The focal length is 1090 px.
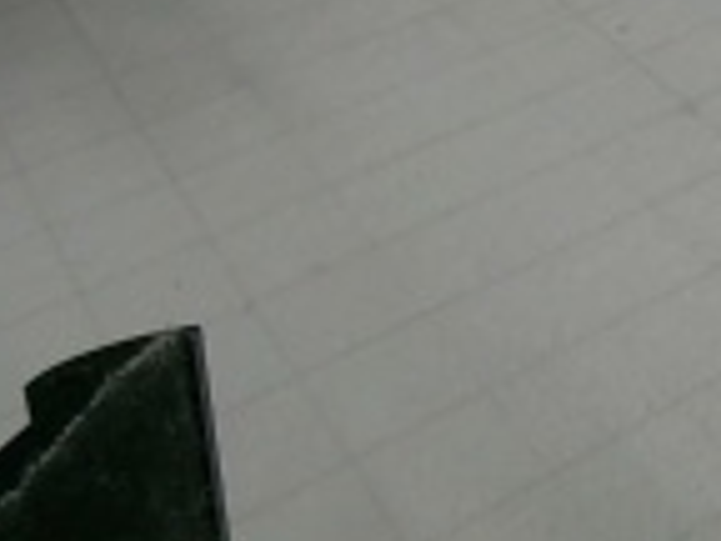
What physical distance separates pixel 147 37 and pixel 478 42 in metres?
0.07

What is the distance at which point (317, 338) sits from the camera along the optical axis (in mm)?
187

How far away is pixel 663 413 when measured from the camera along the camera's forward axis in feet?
0.54

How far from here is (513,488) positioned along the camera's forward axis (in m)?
0.16

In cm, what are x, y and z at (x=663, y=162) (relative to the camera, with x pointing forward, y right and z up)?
(20.4, 5.8, 2.1)

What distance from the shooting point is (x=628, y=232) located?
7.58 inches

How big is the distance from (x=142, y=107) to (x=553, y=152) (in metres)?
0.09

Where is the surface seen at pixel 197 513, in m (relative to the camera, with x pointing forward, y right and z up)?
(0.096, -0.013, -0.021)

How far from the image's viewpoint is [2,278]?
20.9 cm

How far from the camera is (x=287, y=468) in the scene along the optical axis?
0.17 metres

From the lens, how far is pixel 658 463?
0.16 meters

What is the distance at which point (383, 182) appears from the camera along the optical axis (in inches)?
8.34

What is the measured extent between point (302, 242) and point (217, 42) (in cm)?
6.9

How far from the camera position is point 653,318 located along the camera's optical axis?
0.18 metres

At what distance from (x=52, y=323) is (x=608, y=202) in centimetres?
9.9

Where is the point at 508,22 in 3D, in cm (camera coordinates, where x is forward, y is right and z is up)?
(24.3, 3.4, 5.5)
